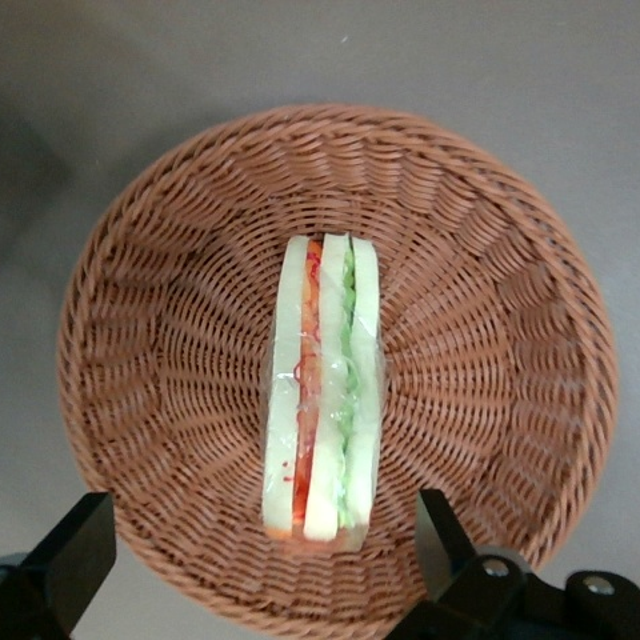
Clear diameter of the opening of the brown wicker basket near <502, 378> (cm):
27 centimeters
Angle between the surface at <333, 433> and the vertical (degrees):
47 deg
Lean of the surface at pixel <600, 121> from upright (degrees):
90 deg
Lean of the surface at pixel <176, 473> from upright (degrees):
33 deg
